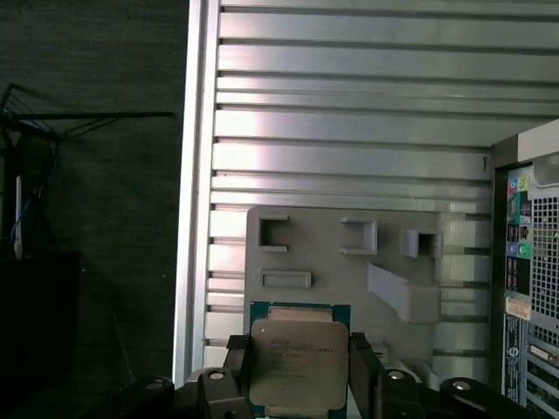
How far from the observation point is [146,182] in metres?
1.265

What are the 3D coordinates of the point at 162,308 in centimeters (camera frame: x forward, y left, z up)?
(124.1, 41.6, -34.3)

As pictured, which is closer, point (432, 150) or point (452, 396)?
point (452, 396)

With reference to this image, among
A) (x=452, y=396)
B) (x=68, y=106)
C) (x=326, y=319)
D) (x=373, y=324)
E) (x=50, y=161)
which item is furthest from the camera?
(x=68, y=106)

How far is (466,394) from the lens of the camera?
4.03 inches

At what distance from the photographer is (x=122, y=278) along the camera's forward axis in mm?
1251

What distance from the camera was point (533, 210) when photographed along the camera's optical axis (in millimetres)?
344

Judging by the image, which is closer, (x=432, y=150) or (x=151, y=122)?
(x=432, y=150)

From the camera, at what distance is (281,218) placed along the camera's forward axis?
36.6 centimetres

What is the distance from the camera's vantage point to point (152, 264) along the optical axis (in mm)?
1249

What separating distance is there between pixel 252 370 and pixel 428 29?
432mm

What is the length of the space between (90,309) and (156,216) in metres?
0.417

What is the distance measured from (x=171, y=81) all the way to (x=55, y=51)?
474mm

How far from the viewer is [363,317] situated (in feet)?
1.299

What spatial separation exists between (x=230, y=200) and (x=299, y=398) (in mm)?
285

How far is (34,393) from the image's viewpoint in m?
1.098

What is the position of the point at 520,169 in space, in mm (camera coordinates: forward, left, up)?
(365, -258, 46)
